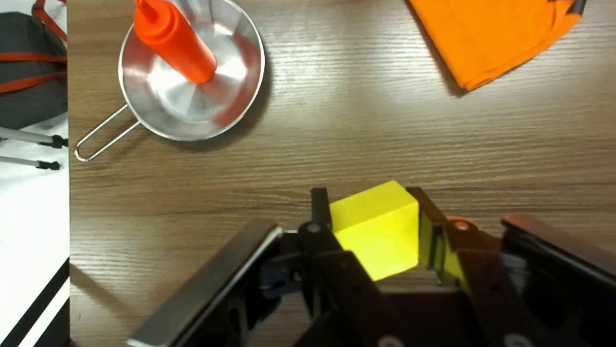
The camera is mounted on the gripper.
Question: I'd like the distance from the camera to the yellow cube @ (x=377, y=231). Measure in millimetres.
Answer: 145

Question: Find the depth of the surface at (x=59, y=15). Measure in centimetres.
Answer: 112.7

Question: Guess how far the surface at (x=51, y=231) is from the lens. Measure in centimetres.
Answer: 109.3

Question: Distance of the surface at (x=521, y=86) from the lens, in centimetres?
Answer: 31.5

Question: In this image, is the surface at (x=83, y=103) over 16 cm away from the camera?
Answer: Yes.

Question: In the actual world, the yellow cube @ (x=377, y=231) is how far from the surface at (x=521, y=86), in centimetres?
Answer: 25.6

